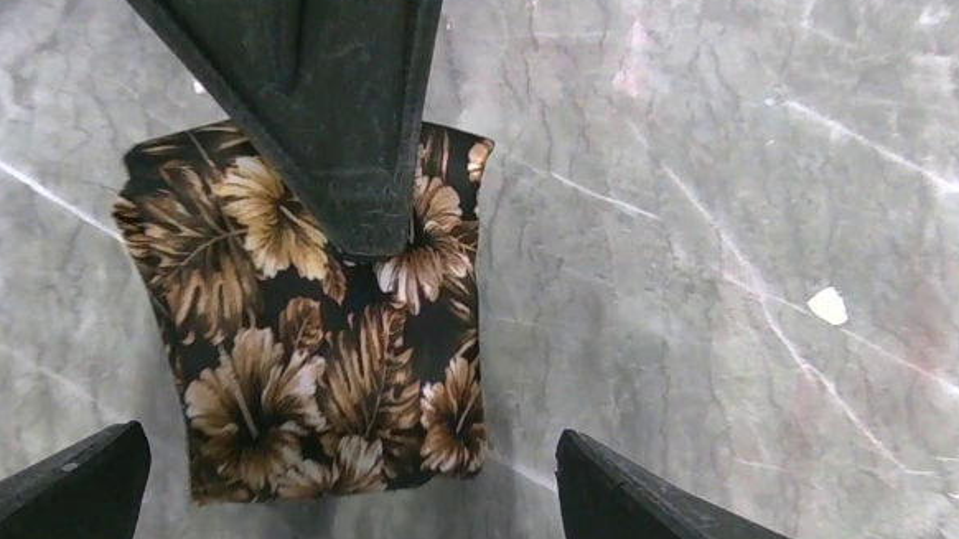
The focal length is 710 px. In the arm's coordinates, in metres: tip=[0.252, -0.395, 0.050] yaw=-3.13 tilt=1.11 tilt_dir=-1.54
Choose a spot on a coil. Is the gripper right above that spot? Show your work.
Coil: at (317, 350)
Spot straight below the gripper: (349, 445)
Gap right in the image ≈ -0.004 m
Gap up in the image ≈ 0.016 m
Image right, in the arm's axes = (cos(yaw), sin(yaw)) = (cos(-3.13), sin(-3.13)) = (-1.000, -0.012)
Image up, in the arm's axes = (-sin(yaw), cos(yaw)) = (0.012, -1.000)
Move = gap right · image right + gap up · image up = -0.004 · (-1.000, -0.012) + 0.016 · (0.012, -1.000) = (0.004, -0.016) m
Goal = tip + move = (0.252, -0.395) + (0.004, -0.016) = (0.256, -0.411) m
Length of the move = √(0.004² + (-0.016)²) = 0.016 m
Lined up (within 0.02 m)? 0.016 < 0.02, so yes
